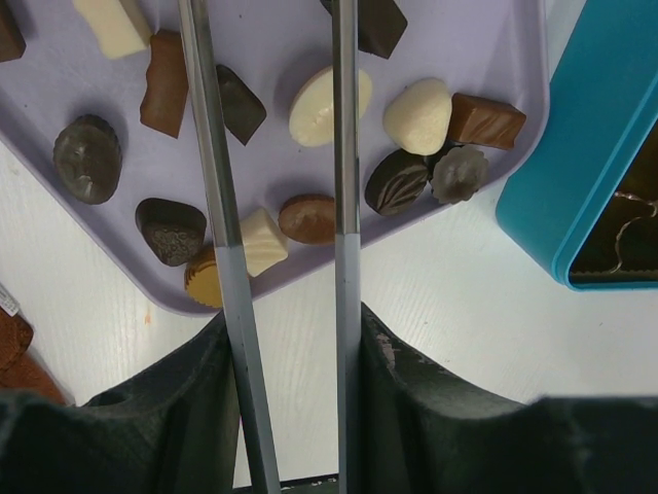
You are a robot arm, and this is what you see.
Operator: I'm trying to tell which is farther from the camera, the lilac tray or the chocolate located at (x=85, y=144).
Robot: The lilac tray
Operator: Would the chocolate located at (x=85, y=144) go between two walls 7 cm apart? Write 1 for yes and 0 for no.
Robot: 1
